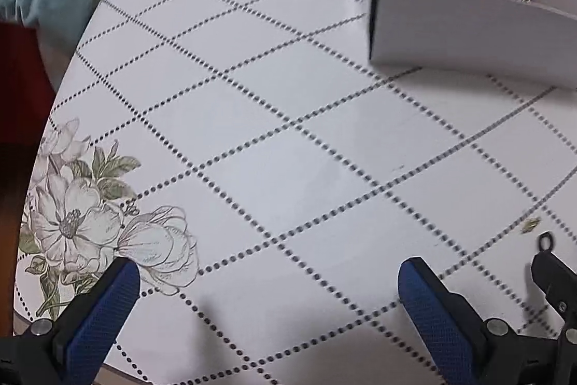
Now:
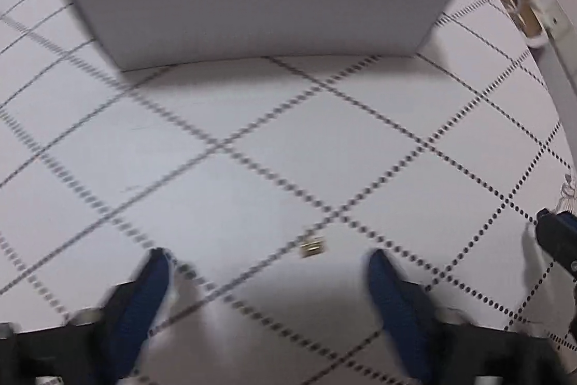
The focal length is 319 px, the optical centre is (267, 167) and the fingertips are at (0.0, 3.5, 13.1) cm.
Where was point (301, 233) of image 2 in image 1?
[521, 215]
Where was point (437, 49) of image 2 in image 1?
out of view
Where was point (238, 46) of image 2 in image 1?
[474, 63]
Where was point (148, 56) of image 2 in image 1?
[410, 57]
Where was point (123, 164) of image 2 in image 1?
[393, 145]
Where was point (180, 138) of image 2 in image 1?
[438, 131]
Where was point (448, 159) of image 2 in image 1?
out of view
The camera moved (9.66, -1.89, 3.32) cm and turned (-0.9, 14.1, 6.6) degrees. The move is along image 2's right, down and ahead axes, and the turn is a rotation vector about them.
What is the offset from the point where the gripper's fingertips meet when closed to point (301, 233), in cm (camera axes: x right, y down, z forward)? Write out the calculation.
Match in image 1: (521, 215)
Lens distortion: too large to triangulate
Depth ≈ 14.0 cm
Right of the camera = (x - centre x) × depth / focal length = (301 - 267) × 14.0 / 319 = 1.5 cm
Down from the camera = (y - centre y) × depth / focal length = (233 - 167) × 14.0 / 319 = 2.9 cm
Offset = (right, down, depth) - fingertips = (1.5, 2.9, 14.0) - (0.0, 3.5, 13.1) = (1.5, -0.6, 0.9) cm
Between the fingers? maybe
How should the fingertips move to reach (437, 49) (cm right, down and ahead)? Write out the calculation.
Match in image 1: out of view, so can't triangulate
Depth ≈ 17.8 cm
Right of the camera ≈ 11.2 cm
Down from the camera ≈ -7.7 cm
Offset = (right, down, depth) - fingertips = (11.2, -7.7, 17.8) - (0.0, 3.5, 13.1) = (11.2, -11.2, 4.7) cm
Between the fingers? no
